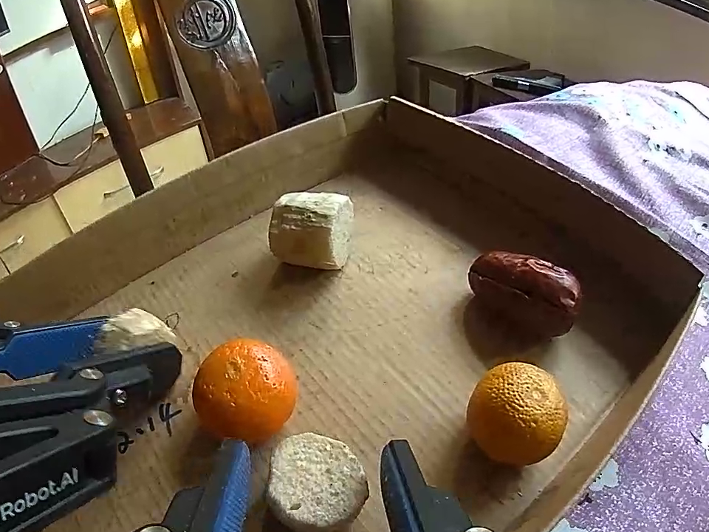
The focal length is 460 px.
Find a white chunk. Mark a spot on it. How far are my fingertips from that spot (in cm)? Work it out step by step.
Where the fingertips would meet: at (315, 458), depth ~ 12.9 cm
White chunk: at (308, 224), depth ~ 18.0 cm
Forward = object depth - fingertip depth = 18.0 - 12.9 = 5.1 cm
Right of the fingertips ~ -0.2 cm
Down from the fingertips ~ -8.0 cm
Distance = sqrt(forward**2 + right**2 + down**2) = sqrt(5.1**2 + (-0.2)**2 + (-8.0)**2) = 9.5 cm
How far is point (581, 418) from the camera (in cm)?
14.7
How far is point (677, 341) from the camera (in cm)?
12.3
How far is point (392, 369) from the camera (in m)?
0.168
